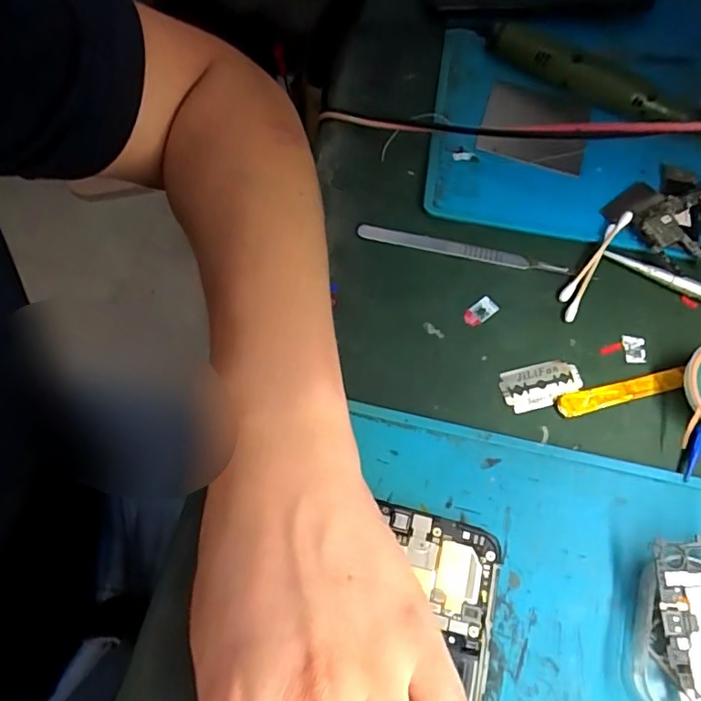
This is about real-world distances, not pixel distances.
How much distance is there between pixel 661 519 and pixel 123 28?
34.3 cm

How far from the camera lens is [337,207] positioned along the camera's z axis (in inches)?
12.40

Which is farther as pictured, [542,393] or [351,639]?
[542,393]

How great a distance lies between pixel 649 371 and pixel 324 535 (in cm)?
20.0

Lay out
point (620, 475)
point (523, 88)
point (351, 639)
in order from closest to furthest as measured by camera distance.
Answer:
point (351, 639), point (620, 475), point (523, 88)

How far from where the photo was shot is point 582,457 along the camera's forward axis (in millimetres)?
257

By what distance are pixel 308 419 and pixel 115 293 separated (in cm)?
105.7

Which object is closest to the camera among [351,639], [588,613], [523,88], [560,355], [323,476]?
[351,639]

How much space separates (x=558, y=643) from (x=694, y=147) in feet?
1.008

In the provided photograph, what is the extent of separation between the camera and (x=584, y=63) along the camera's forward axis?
0.334 metres

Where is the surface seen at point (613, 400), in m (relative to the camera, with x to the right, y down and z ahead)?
(0.134, 0.025, 0.273)

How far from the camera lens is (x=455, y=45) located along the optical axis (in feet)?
1.170

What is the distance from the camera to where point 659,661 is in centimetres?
21.9

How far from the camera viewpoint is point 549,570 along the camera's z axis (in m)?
0.235

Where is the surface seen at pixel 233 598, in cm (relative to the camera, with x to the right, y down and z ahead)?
(-3.8, 8.0, 17.2)

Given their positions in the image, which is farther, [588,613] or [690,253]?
[690,253]

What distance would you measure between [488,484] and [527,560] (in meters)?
0.036

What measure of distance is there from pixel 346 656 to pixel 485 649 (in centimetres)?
8.0

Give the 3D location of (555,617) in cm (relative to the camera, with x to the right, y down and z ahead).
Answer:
(8.7, 11.3, 22.7)

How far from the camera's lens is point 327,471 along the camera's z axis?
19.1 centimetres

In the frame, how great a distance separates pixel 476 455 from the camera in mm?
255

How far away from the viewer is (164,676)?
0.695ft

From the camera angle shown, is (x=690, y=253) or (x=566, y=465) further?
(x=690, y=253)
